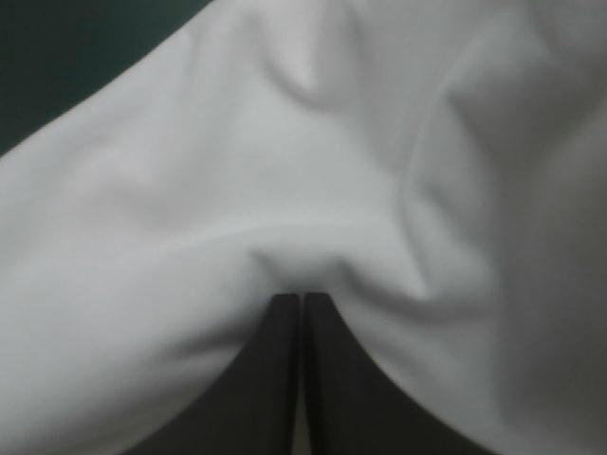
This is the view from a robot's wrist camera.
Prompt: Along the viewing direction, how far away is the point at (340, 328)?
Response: It's 0.097 metres away.

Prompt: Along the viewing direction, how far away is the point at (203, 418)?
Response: It's 0.067 metres away.

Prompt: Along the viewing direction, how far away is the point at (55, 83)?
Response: It's 0.136 metres away.

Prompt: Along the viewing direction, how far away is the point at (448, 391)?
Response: It's 0.123 metres away.

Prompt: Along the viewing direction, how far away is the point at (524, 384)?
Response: It's 0.125 metres away.

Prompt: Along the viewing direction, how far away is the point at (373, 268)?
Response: It's 0.124 metres away.

